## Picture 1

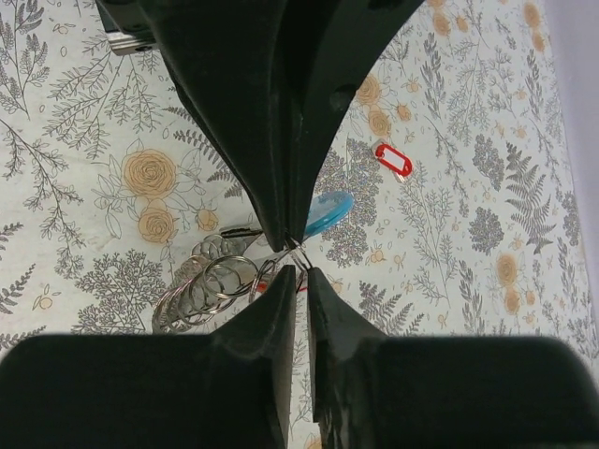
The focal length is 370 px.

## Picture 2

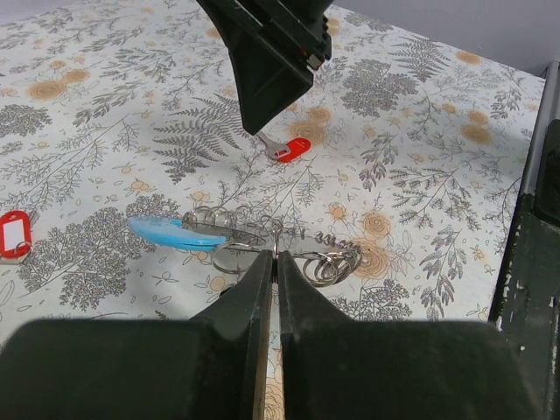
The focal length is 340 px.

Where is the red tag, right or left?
left
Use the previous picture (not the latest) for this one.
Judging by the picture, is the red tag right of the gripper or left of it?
right
